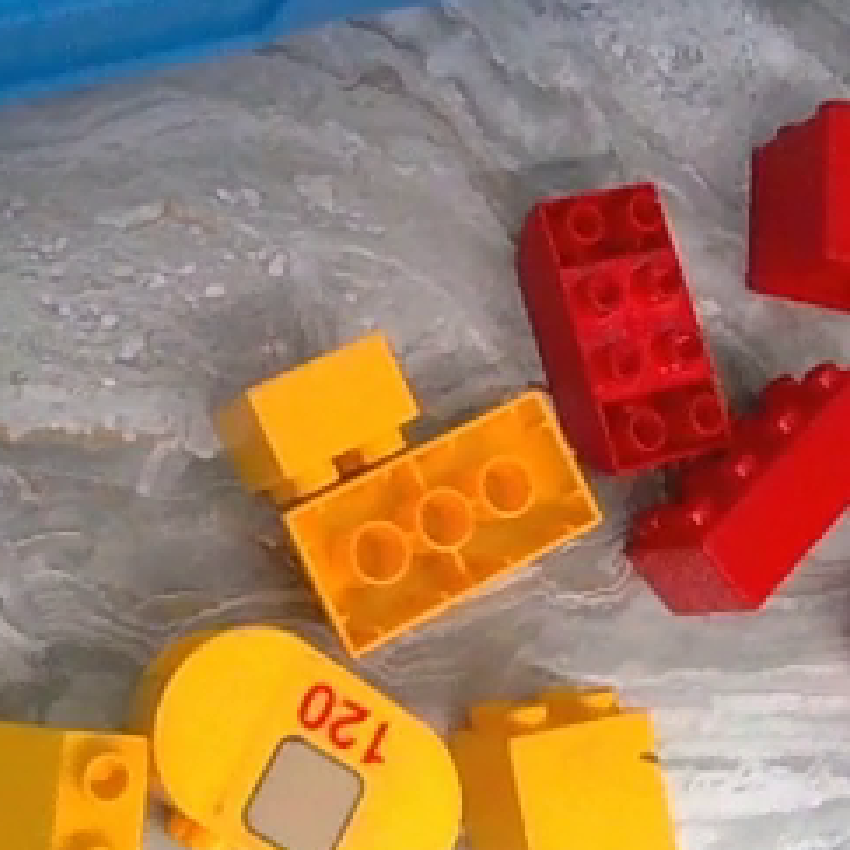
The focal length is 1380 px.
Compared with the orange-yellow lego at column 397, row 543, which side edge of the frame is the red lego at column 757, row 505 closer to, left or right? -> right
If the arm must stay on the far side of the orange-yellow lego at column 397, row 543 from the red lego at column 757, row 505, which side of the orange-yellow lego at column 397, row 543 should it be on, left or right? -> left
